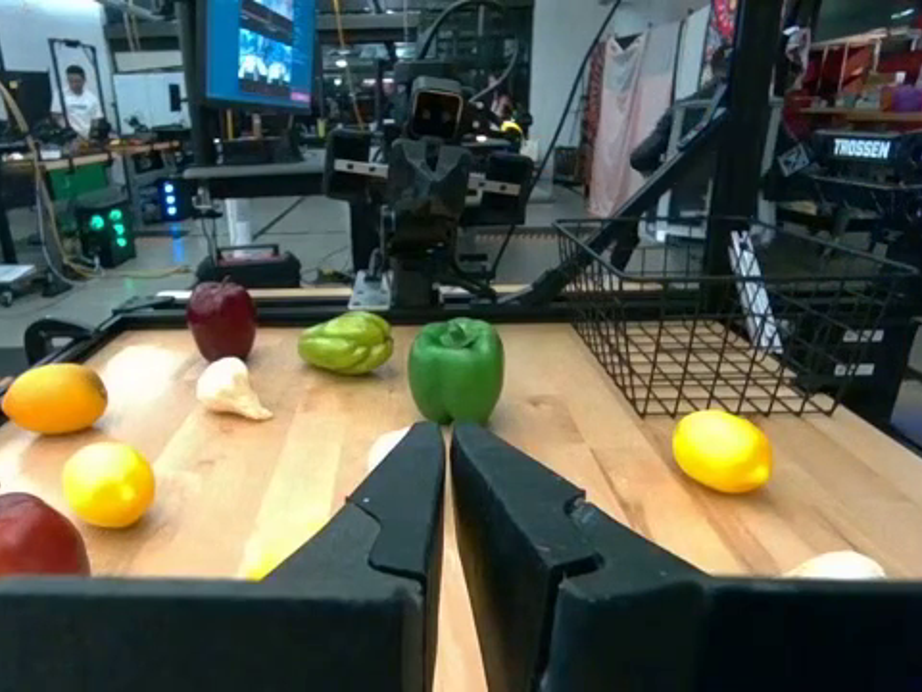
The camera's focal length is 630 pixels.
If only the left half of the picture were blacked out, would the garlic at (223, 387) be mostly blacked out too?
yes

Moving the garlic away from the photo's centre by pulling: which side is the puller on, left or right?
left

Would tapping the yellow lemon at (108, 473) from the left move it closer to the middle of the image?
yes

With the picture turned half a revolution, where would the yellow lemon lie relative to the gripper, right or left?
right

